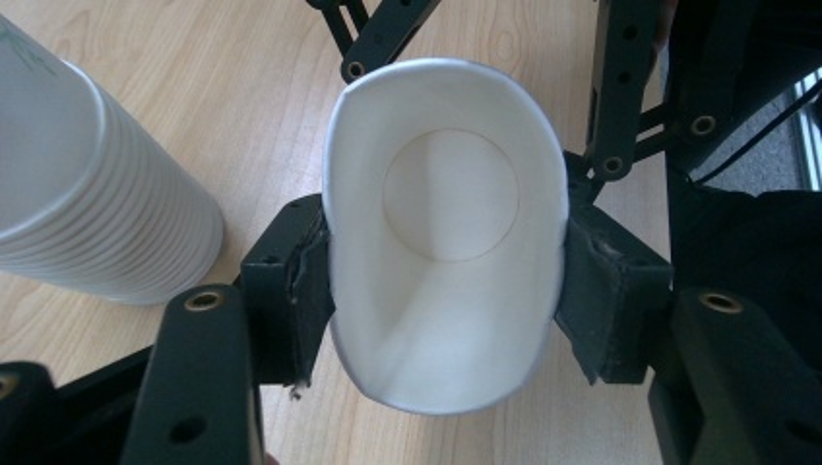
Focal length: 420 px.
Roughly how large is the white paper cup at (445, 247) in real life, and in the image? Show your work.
Actual size ≈ 7.6 cm
Opposite edges: (445, 61), (445, 413)
Apparent size = 413 - 61 = 352 px
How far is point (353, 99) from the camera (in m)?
0.085
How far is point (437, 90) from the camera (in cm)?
9.1
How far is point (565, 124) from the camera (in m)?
0.258
